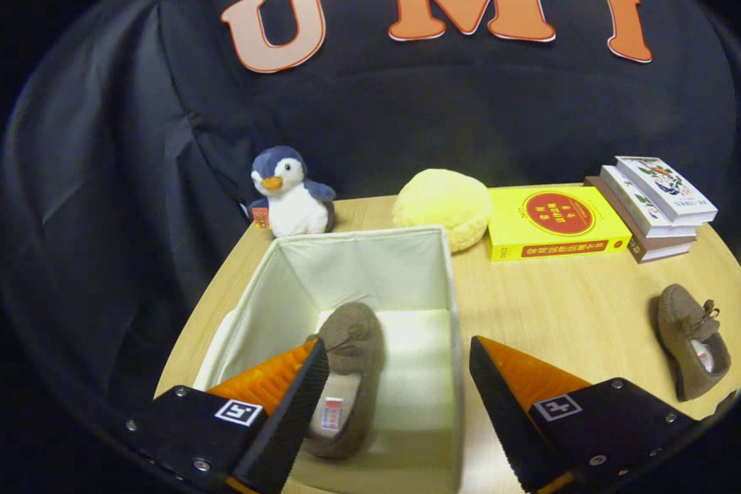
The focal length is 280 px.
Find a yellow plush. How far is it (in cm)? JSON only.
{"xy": [442, 199], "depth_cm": 40.9}
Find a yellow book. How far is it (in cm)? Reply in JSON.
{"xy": [552, 220], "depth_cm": 44.3}
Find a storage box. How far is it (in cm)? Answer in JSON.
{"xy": [380, 268], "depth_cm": 32.9}
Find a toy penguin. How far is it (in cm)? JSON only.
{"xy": [300, 199], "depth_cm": 50.0}
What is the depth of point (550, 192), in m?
0.510
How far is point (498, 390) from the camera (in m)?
0.093
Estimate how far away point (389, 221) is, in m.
0.601
